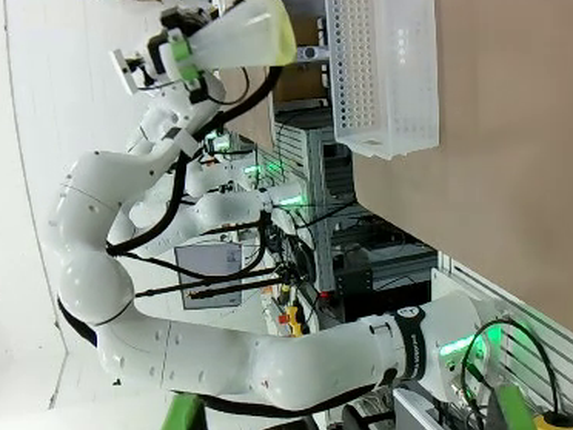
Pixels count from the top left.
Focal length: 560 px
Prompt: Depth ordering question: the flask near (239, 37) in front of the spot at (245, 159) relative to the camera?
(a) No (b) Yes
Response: b

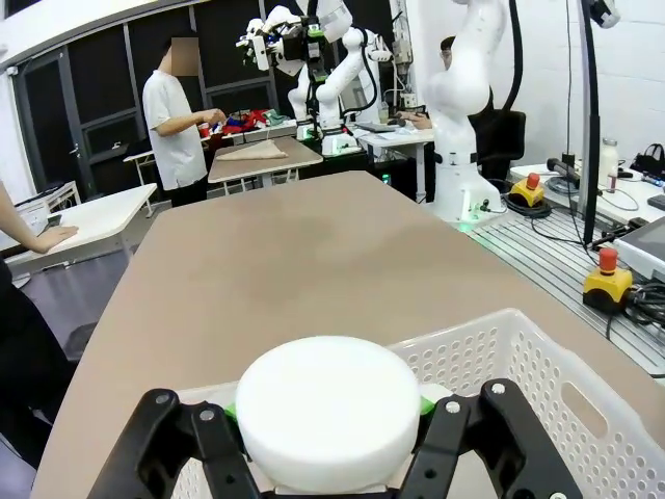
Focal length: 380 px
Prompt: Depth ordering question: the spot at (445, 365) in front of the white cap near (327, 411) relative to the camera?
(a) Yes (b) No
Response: b

